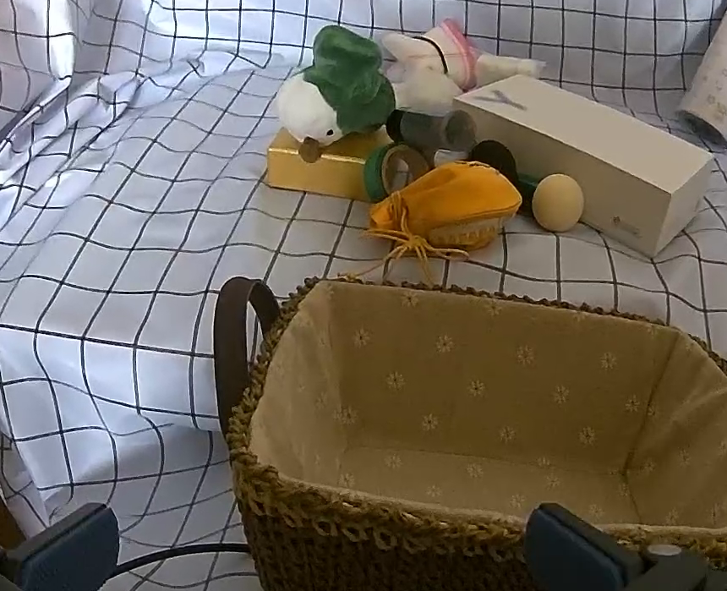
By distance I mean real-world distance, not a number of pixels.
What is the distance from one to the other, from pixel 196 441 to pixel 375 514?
0.676ft

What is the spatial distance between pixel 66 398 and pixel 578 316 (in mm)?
308

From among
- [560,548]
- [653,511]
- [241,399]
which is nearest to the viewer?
[560,548]

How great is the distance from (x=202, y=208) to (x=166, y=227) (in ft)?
0.090

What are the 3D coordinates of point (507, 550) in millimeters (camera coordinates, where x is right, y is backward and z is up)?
(43, -170, -73)

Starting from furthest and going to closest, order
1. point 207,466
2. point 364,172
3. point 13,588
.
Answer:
1. point 364,172
2. point 207,466
3. point 13,588

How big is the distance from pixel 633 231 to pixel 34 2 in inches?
19.38

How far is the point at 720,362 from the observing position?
0.295 m

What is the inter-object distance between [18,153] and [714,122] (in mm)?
592

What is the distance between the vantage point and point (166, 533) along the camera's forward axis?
0.305 metres

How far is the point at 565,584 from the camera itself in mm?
106

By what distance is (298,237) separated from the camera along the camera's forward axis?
38.9cm

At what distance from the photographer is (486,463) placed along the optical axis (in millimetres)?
338

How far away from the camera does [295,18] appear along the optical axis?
1.962ft

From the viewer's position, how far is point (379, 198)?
0.399 metres

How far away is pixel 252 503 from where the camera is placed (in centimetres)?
18.2

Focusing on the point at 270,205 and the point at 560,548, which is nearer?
the point at 560,548

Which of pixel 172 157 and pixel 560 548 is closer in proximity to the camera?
pixel 560 548

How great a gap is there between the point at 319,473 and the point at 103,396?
150 mm

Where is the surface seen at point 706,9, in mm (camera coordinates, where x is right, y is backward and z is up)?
(349, -529, 299)

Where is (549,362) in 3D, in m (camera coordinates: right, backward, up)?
(0.102, -0.333, -0.035)

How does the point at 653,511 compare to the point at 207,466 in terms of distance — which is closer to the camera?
the point at 653,511

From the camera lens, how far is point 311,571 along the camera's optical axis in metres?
0.191
